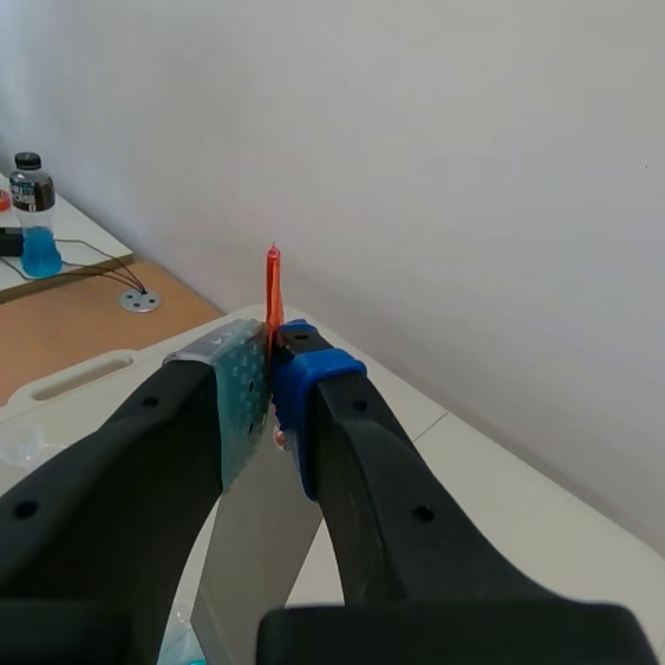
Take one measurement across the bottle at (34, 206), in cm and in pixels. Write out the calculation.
True size ≈ 22.8 cm
Edge pixels: (27, 153), (44, 276)
Size in the image = sqrt((44 - 27)^2 + (276 - 153)^2) = 124 px
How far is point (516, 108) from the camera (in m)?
0.573
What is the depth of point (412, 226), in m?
0.710
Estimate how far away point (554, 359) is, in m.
0.648
